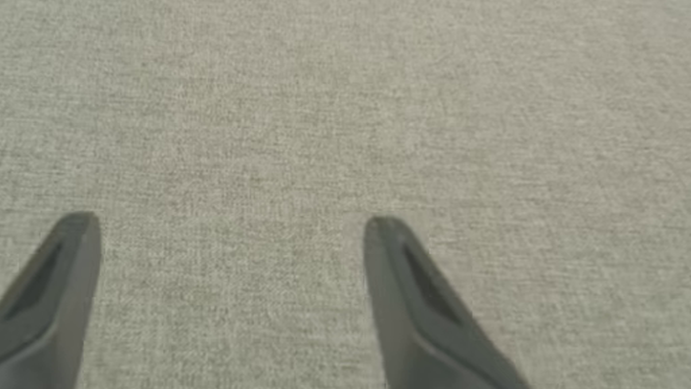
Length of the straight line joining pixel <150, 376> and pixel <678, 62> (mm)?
238 mm
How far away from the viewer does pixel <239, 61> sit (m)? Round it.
0.23 m
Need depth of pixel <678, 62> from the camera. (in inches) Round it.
11 in
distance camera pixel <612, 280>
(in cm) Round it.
19 cm
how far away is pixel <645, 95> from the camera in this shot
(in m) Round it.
0.26 m
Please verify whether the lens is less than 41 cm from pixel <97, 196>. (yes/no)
yes
